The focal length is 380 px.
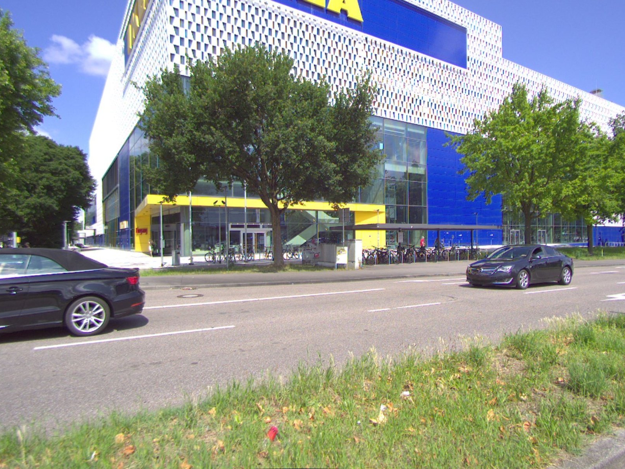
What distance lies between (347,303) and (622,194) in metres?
41.2

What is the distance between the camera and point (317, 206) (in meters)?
41.9

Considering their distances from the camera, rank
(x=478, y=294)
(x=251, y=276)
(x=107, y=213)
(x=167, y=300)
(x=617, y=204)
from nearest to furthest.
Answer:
(x=167, y=300) < (x=478, y=294) < (x=251, y=276) < (x=617, y=204) < (x=107, y=213)

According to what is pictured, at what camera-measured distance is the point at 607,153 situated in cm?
3750

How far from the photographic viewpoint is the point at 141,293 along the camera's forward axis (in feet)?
21.7

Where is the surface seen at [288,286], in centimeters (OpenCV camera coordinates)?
(-79, 162, 1241)

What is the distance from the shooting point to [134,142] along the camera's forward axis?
15.0 metres

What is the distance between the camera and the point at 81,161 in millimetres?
61021

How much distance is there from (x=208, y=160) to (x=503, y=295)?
12.2m

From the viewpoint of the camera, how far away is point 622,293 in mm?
10003

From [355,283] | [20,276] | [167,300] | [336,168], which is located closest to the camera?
[20,276]

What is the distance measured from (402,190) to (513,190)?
30963mm

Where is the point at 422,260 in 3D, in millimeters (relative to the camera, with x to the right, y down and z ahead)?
(7532, 1715, 26669)

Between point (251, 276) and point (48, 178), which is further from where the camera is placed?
point (48, 178)

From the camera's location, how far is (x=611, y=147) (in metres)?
36.4

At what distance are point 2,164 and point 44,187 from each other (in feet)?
103

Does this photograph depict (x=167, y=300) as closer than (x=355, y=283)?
Yes

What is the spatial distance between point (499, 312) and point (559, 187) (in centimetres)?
3395

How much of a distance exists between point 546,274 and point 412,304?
326 inches

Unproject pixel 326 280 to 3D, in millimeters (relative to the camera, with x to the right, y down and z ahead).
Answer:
(518, 1669, 14704)

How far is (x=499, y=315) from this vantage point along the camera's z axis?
689cm

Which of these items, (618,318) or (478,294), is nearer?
(618,318)

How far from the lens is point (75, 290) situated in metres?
5.98
